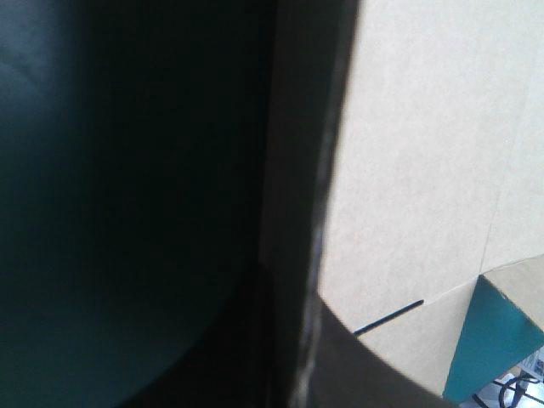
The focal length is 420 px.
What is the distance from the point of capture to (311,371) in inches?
2.64

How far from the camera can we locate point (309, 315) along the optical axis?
0.086 metres

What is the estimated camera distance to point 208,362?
0.071 metres

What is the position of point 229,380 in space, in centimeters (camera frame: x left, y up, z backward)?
(0.6, -3.0, -6.5)

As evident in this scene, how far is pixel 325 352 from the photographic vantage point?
0.241 ft

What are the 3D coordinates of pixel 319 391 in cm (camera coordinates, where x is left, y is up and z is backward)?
(-0.7, -3.0, -6.1)

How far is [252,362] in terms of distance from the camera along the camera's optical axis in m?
0.071

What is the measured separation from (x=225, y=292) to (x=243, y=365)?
0.077m

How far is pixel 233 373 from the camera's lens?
6.7cm

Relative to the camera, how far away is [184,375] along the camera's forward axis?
0.067 meters

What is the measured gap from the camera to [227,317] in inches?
3.43

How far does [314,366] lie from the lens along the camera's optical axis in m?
0.069

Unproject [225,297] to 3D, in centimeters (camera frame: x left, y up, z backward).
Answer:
(1.5, -4.0, -14.6)
